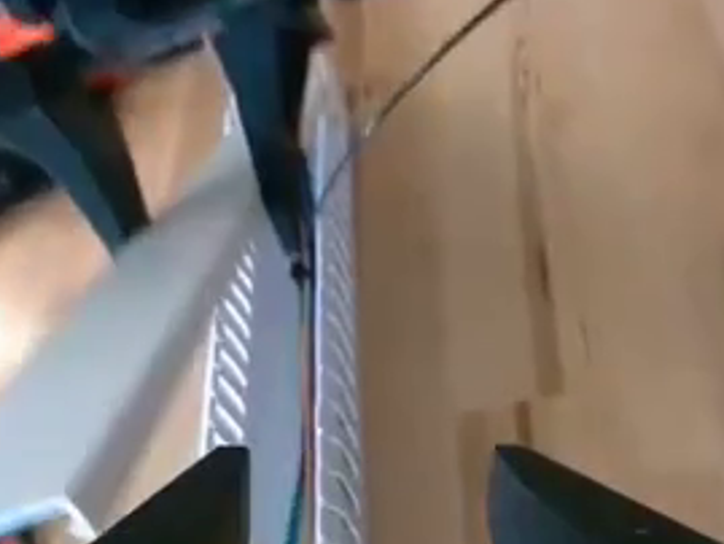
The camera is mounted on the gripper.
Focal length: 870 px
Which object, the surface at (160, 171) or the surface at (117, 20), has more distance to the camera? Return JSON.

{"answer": "surface at (160, 171)"}

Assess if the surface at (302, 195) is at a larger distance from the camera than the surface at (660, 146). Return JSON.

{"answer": false}

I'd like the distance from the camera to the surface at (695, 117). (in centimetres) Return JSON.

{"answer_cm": 39.1}

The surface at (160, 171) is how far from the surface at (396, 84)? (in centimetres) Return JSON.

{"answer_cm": 16.5}

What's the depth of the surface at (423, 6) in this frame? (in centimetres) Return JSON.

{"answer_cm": 54.2}

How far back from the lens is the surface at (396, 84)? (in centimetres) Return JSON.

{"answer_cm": 50.1}

